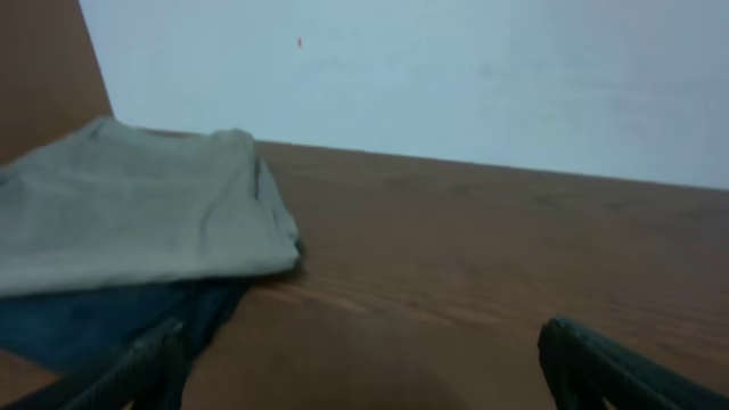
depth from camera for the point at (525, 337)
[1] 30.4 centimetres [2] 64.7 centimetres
[1] 30.4 centimetres
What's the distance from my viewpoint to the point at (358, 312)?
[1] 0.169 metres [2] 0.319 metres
[2] 0.319 metres
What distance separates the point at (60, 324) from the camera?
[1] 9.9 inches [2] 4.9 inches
[1] 9.9 inches
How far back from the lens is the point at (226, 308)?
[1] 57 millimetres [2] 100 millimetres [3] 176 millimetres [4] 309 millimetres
[4] 309 millimetres
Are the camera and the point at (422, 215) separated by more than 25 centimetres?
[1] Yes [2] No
[1] Yes
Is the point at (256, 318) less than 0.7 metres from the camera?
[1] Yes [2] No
[1] Yes
